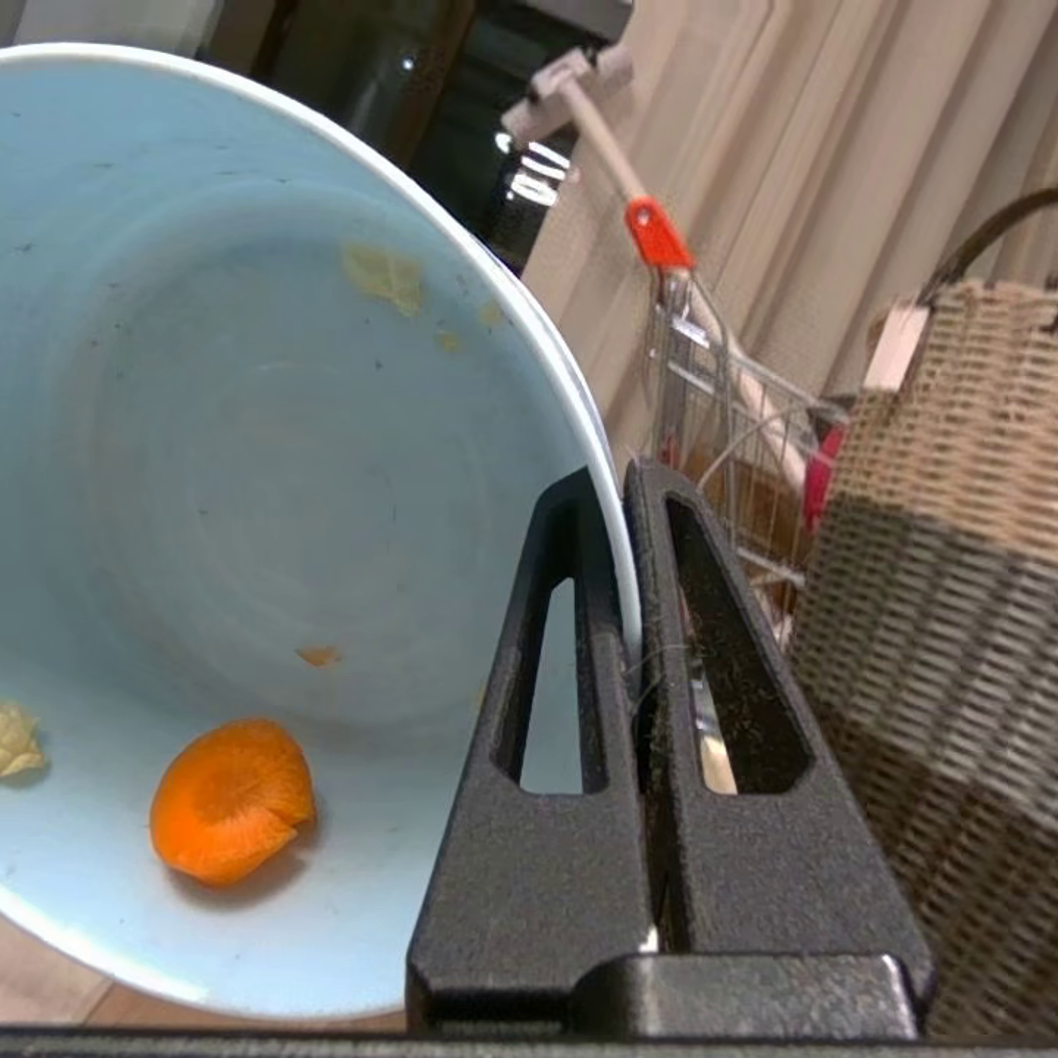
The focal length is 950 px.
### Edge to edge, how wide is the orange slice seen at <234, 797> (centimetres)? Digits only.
2.6

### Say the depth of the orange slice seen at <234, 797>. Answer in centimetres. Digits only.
14.9

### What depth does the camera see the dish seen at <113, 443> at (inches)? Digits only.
6.4

